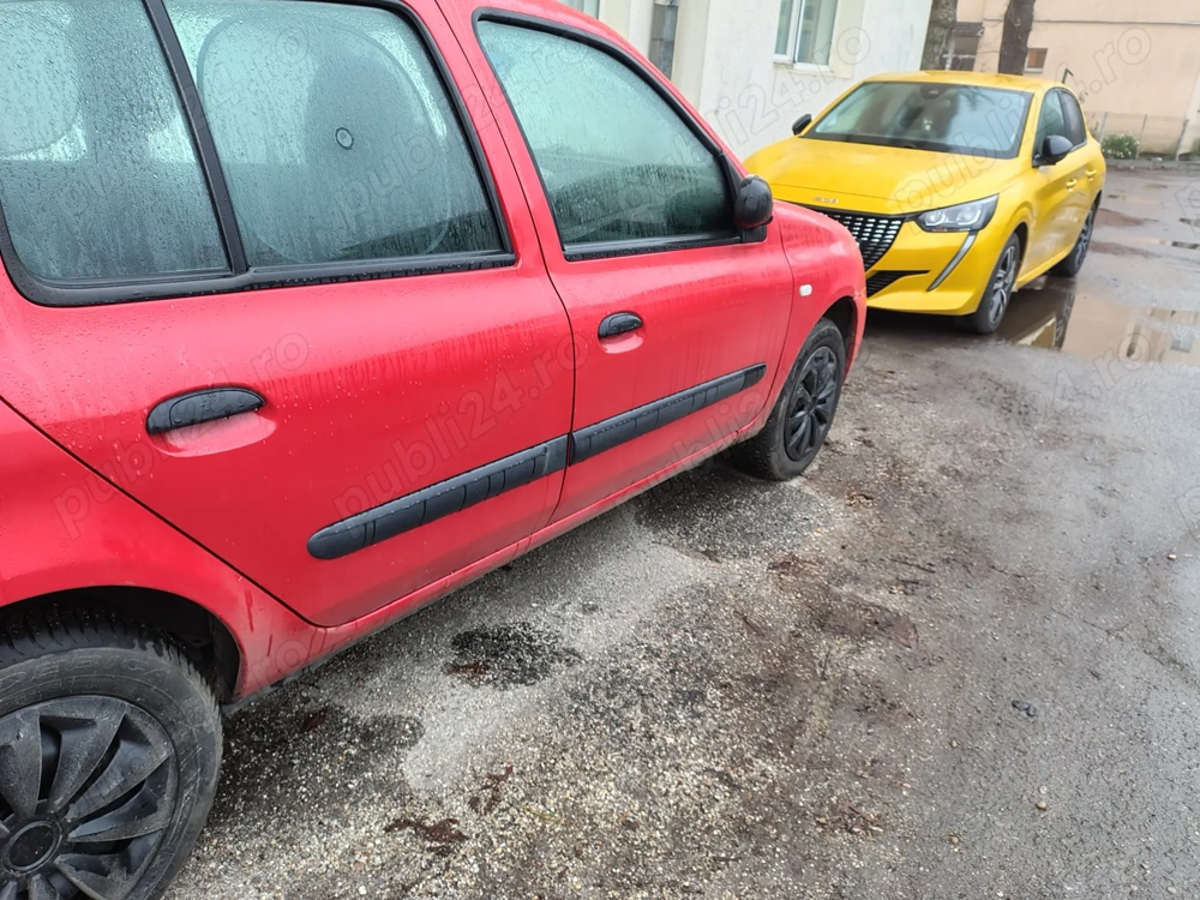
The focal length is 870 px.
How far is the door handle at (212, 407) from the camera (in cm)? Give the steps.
Edges: (146, 421), (260, 395)
Real size ≈ 15.5 cm
Size in pixels = √((260 − 146)² + (421 − 395)²) = 117 px
Distance from the camera = focal length × real size ÷ size in pixels = 870 × 15.5 ÷ 117 = 115.3 cm
